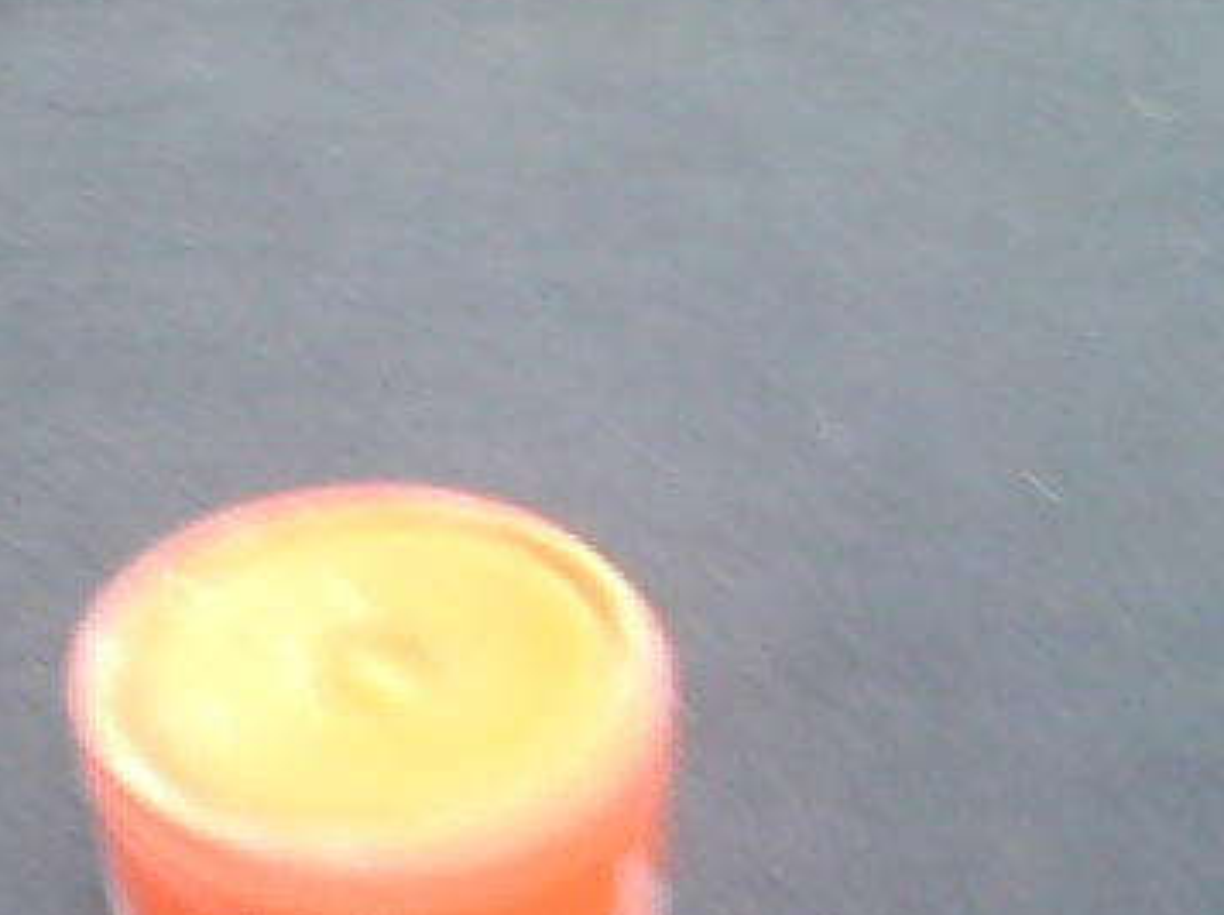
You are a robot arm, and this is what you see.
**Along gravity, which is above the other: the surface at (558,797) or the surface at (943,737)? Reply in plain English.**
The surface at (558,797) is higher.

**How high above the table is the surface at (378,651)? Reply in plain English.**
Its height is 7.9 cm.

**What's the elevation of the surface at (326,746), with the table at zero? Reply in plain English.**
Its height is 7.8 cm.

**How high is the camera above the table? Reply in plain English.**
It's 15.9 cm up.

